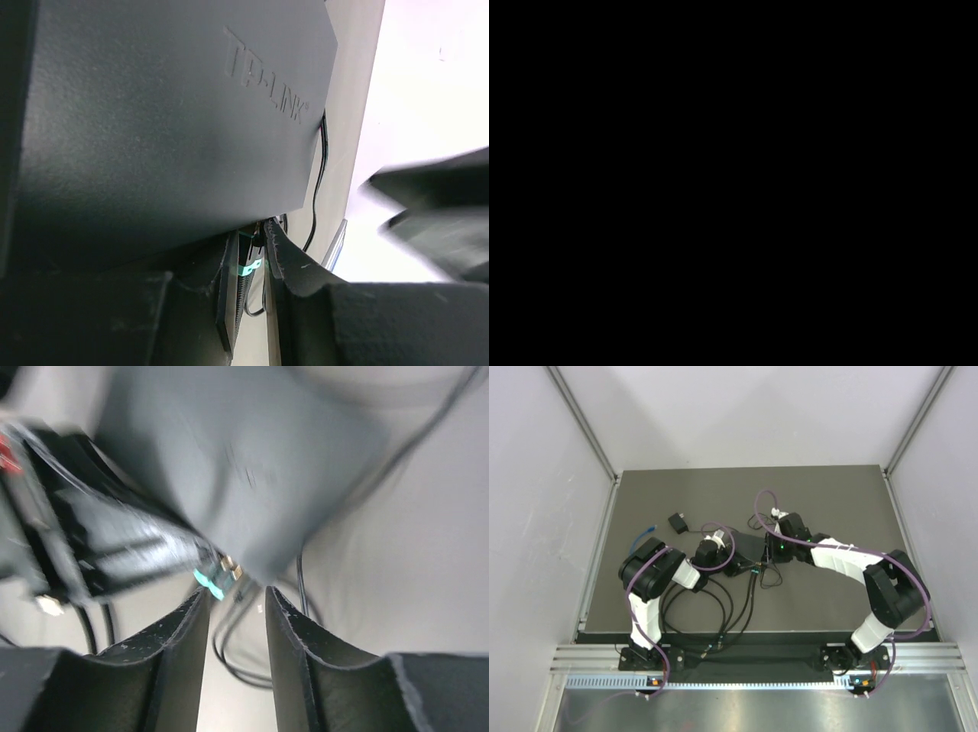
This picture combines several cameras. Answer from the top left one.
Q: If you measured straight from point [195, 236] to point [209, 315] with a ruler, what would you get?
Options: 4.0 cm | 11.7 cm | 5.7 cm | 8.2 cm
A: 4.0 cm
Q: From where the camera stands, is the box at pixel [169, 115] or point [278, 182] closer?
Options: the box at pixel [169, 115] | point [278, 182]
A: the box at pixel [169, 115]
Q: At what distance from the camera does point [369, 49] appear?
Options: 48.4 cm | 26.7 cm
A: 48.4 cm
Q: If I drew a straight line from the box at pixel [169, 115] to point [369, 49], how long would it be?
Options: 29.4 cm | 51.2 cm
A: 51.2 cm
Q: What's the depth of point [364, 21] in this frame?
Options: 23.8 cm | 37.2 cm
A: 37.2 cm
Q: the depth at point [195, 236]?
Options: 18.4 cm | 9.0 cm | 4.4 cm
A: 9.0 cm
